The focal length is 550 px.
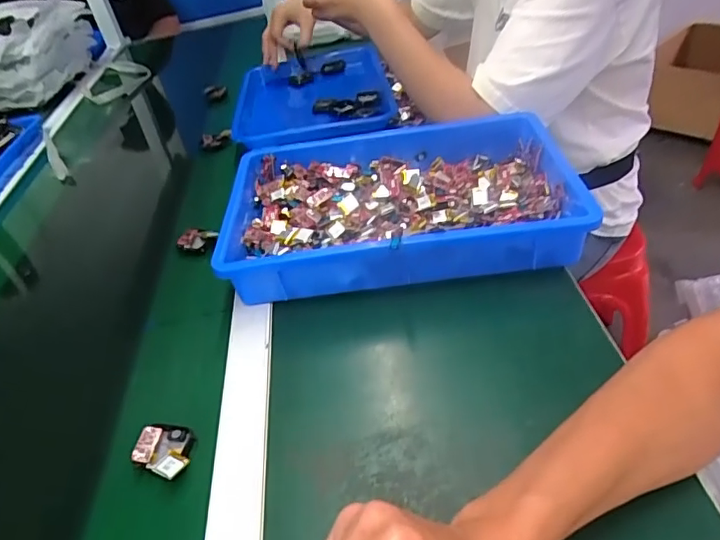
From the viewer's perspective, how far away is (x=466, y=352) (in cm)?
48.9

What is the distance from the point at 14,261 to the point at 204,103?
1.452m

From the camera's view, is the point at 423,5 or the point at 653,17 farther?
the point at 423,5

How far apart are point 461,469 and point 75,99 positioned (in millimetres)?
1079

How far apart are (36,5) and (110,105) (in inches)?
11.02

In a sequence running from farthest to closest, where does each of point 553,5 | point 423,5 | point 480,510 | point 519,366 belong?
point 423,5, point 553,5, point 519,366, point 480,510

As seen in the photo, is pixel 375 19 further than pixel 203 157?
No

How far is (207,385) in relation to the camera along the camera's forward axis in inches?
19.87

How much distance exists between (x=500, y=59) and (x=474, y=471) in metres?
0.502

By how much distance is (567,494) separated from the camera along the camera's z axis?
1.042 ft

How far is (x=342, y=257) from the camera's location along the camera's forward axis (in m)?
0.524

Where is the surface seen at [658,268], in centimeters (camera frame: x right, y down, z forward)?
(84.0, -0.5, 155.4)

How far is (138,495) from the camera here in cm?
43.9

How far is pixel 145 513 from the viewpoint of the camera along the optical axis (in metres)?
0.438

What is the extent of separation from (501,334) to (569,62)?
1.260 feet

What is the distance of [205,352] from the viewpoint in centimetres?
54.4

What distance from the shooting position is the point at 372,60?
41.75 inches

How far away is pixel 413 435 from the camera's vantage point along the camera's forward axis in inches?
16.82

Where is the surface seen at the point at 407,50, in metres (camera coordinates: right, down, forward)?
(0.067, -0.308, 0.778)

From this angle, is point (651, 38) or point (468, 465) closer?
point (468, 465)

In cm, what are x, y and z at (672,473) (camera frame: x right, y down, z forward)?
(19.9, 13.0, 35.3)

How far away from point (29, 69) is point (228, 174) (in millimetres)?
525

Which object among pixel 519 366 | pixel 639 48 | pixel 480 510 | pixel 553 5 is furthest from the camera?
pixel 639 48
